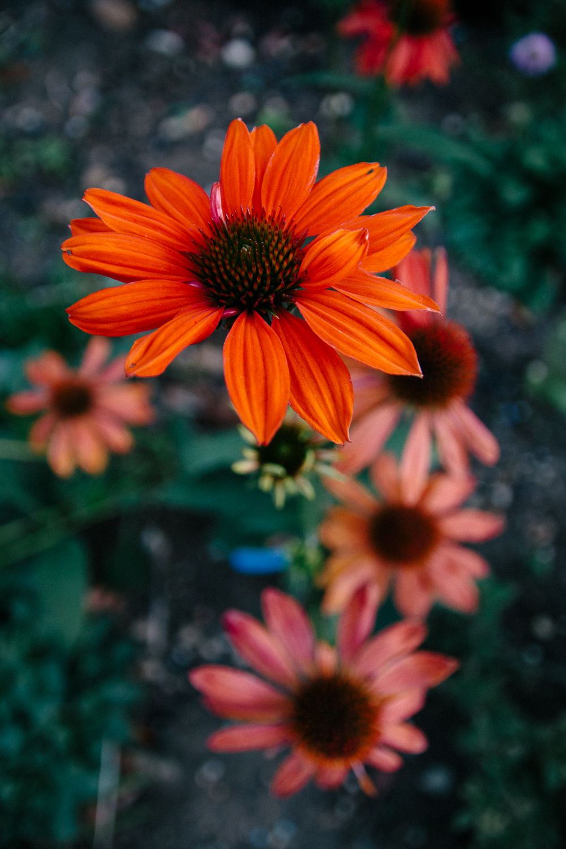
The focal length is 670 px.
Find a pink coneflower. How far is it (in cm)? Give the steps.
Pixel: (321, 690)
Endpoints: (192, 682), (438, 682)
Apparent size = 438 - 192 = 246 px
Real size ≈ 8.7 cm
Distance from the camera = focal length · real size / apparent size = 670 · 8.7 / 246 = 23.7 cm
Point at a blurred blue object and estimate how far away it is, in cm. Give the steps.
Pixel: (259, 560)
Endpoints: (228, 560), (290, 560)
Apparent size = 290 - 228 = 62 px
Real size ≈ 3.0 cm
Distance from the camera = focal length · real size / apparent size = 670 · 3.0 / 62 = 32.4 cm
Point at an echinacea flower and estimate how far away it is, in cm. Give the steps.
Pixel: (256, 277)
Endpoints: (73, 234), (434, 307)
Apparent size = √((434 - 73)² + (307 - 234)²) = 368 px
Real size ≈ 8.6 cm
Distance from the camera = focal length · real size / apparent size = 670 · 8.6 / 368 = 15.7 cm
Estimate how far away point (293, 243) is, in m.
0.17
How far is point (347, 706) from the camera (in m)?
0.24
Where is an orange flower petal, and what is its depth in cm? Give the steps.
Pixel: (133, 307)
Endpoints: (69, 319), (201, 292)
Apparent size = √((201 - 69)² + (319 - 292)²) = 135 px
Real size ≈ 3.0 cm
Distance from the camera = focal length · real size / apparent size = 670 · 3.0 / 135 = 14.9 cm
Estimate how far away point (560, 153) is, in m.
0.38
